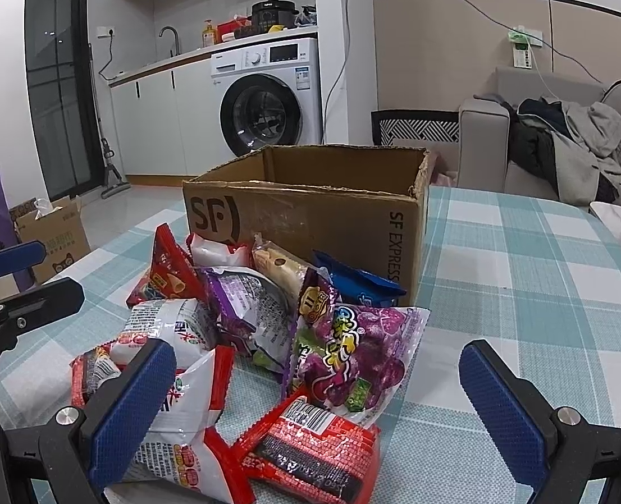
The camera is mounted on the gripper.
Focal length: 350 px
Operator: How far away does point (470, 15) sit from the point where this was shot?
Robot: Approx. 168.8cm
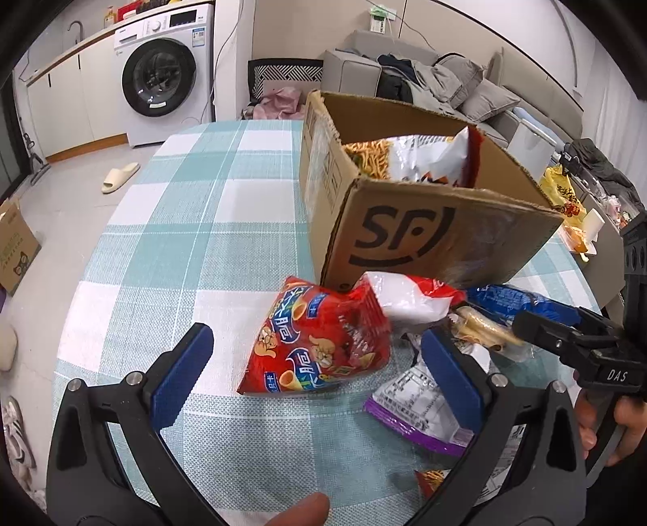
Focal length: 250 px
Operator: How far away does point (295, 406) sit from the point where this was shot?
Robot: Approx. 15.0cm
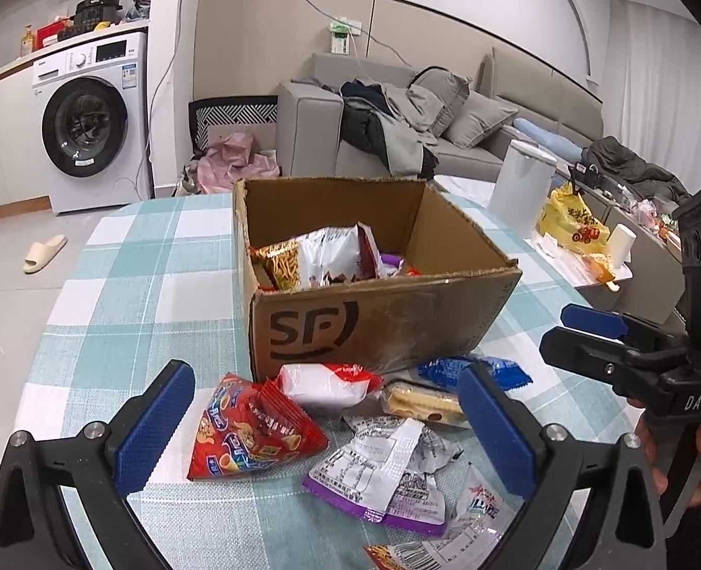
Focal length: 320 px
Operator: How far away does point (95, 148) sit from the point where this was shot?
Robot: Approx. 117.8cm
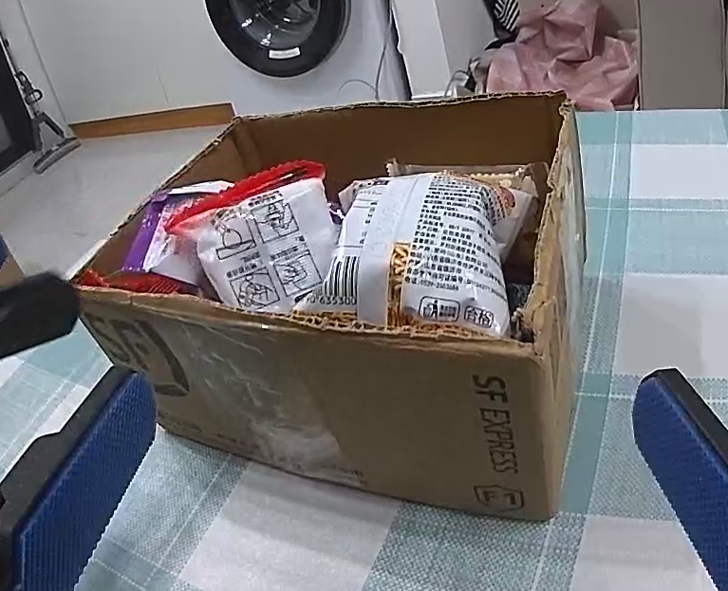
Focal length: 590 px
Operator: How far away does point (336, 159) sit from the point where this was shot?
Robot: Approx. 30.1cm
